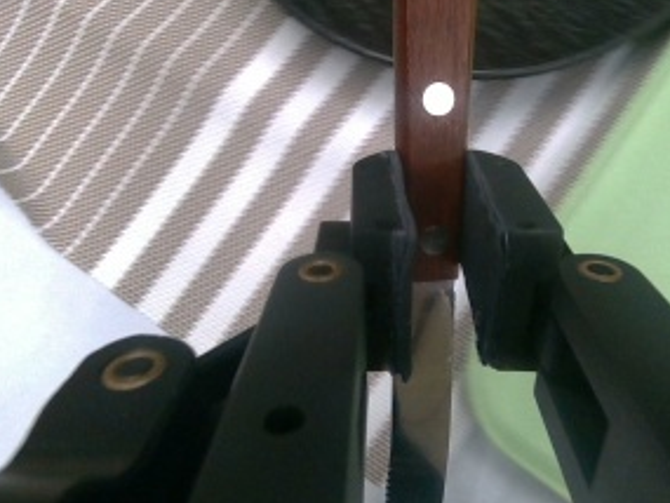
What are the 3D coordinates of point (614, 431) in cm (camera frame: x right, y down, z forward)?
(3.3, 2.1, 5.7)

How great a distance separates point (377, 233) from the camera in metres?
0.081

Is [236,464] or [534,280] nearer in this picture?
[236,464]

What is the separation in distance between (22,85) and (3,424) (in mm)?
132

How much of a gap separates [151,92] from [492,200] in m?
0.169

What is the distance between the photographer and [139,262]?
204 millimetres

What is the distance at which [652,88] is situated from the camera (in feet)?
0.559

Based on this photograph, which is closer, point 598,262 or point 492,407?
point 598,262

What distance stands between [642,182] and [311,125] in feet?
0.412

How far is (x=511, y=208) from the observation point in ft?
0.267

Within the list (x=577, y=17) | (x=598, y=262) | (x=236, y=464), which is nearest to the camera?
(x=236, y=464)

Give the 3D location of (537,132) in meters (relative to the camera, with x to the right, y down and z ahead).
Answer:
(0.077, -0.045, 0.186)

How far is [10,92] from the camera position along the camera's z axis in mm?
219

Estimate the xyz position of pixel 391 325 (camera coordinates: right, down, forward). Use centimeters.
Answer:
(1.0, 1.2, 8.5)

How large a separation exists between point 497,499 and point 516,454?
2.3cm

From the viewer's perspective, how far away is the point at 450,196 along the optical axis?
0.097 meters

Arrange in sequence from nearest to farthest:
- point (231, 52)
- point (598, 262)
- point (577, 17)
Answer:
1. point (598, 262)
2. point (577, 17)
3. point (231, 52)

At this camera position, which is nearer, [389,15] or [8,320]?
[389,15]

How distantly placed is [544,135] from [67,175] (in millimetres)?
186

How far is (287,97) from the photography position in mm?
201

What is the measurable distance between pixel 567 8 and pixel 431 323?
0.449ft

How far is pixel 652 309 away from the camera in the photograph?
2.56 inches

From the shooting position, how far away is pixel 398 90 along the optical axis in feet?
0.302
